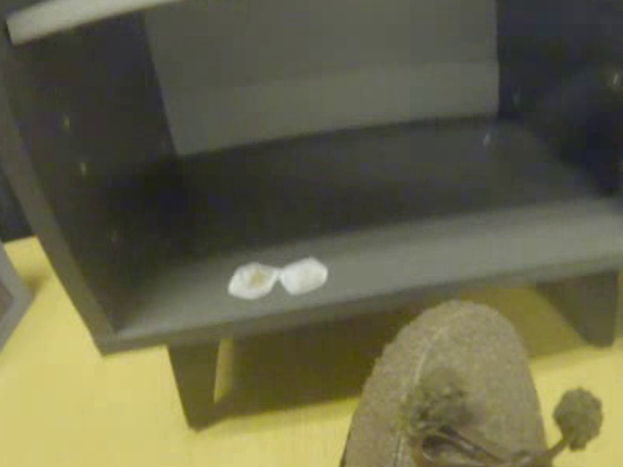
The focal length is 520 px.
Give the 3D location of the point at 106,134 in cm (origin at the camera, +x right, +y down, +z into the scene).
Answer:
(-14.3, -8.3, 33.8)

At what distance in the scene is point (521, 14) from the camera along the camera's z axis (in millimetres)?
445

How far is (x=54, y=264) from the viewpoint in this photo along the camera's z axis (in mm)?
263

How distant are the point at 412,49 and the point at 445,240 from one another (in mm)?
320

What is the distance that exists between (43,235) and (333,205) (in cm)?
21.3

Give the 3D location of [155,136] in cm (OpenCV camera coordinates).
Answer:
(-14.8, -10.9, 47.2)

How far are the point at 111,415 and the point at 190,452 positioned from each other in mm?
91

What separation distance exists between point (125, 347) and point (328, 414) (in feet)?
0.544

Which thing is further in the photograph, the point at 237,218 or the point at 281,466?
the point at 237,218

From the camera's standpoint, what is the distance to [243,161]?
1.678 feet

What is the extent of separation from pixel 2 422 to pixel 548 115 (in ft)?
2.017

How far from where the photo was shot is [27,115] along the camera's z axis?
0.736ft

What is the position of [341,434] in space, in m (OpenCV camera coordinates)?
(0.019, 0.164, 0.343)

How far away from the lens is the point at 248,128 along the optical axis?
1.839ft

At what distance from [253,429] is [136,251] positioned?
17.2cm

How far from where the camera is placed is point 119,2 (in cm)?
19.8

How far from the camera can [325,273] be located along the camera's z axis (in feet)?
1.014

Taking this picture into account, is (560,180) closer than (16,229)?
Yes

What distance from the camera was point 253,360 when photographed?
0.425 metres

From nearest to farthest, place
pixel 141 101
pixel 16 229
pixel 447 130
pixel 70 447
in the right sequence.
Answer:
pixel 70 447
pixel 141 101
pixel 447 130
pixel 16 229

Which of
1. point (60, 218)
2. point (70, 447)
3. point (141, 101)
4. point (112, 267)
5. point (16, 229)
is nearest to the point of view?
point (60, 218)

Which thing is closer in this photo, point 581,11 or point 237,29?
point 581,11

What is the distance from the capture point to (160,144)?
0.482m
